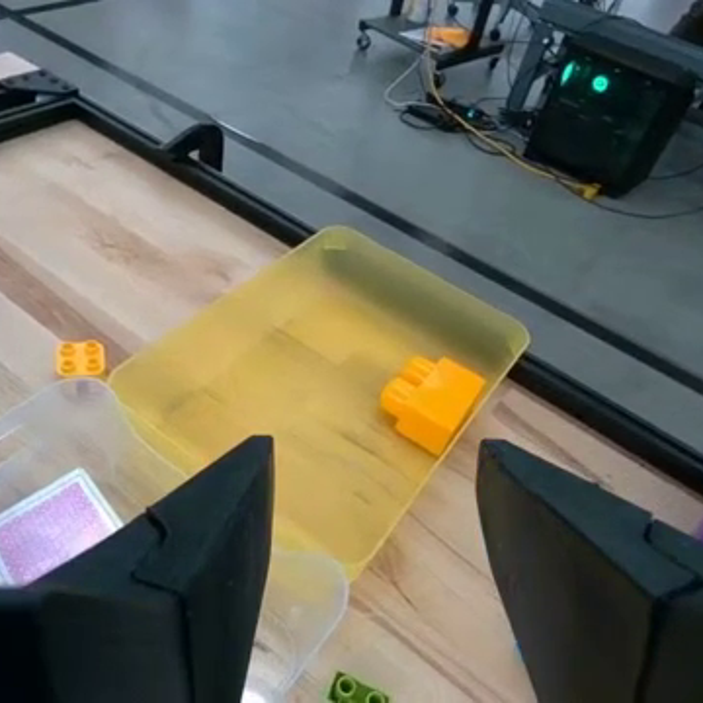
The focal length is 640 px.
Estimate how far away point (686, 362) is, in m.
2.00
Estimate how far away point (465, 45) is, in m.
3.29
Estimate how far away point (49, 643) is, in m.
0.04
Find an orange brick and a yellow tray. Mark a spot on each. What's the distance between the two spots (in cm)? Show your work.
Orange brick: at (428, 397), depth: about 45.6 cm
Yellow tray: at (276, 364), depth: about 49.5 cm
Difference in the image plane: about 11.4 cm
Depth difference = 49.5 - 45.6 = 3.9 cm
Straight-line distance = sqrt(difference in the image plane^2 + depth difference^2) = sqrt(11.4^2 + 3.9^2) = 12.0 cm
